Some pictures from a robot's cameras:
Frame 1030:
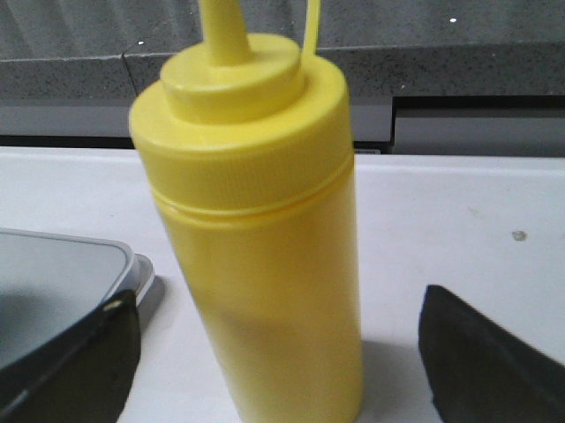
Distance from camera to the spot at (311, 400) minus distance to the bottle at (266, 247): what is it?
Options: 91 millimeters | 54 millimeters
54 millimeters
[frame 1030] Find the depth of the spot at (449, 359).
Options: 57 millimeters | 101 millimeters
101 millimeters
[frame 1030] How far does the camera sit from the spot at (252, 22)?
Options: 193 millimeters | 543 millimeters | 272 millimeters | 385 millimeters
385 millimeters
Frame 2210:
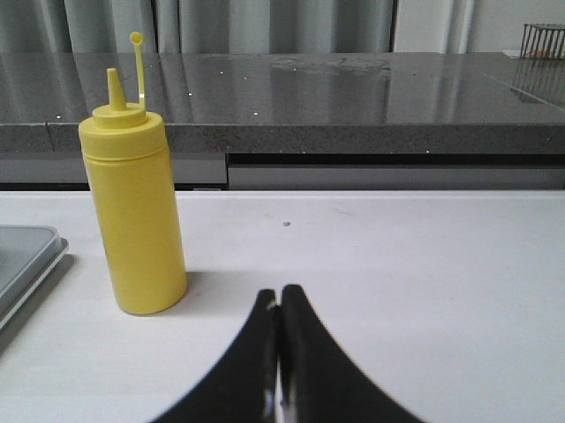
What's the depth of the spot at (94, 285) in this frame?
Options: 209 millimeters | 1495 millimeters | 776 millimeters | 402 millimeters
402 millimeters
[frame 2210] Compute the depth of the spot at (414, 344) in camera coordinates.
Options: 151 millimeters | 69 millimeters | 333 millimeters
333 millimeters
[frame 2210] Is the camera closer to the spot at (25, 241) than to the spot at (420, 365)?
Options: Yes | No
No
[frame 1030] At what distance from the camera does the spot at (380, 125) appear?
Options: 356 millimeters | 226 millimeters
356 millimeters
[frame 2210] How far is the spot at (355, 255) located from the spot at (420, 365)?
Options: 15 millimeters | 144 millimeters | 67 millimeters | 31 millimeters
144 millimeters
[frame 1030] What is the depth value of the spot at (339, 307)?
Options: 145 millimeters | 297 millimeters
145 millimeters
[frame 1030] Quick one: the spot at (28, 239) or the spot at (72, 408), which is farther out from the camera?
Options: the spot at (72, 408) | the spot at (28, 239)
the spot at (28, 239)
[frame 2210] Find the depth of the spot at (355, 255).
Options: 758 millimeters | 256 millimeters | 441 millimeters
441 millimeters
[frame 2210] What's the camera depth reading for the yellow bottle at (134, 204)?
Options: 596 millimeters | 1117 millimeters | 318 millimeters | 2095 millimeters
318 millimeters
